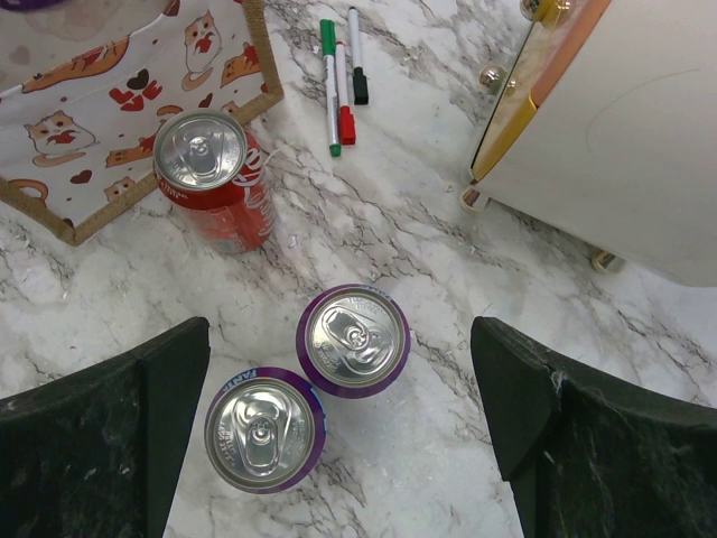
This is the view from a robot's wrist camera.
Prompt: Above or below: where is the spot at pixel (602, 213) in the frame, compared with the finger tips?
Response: In the frame, the spot at pixel (602, 213) is above the finger tips.

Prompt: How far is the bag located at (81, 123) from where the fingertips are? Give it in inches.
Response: 9in from the fingertips.

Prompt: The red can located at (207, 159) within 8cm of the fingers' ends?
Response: no

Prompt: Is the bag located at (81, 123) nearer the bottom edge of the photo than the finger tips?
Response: No.

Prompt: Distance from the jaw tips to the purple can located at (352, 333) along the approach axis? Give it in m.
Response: I'd say 0.05m.

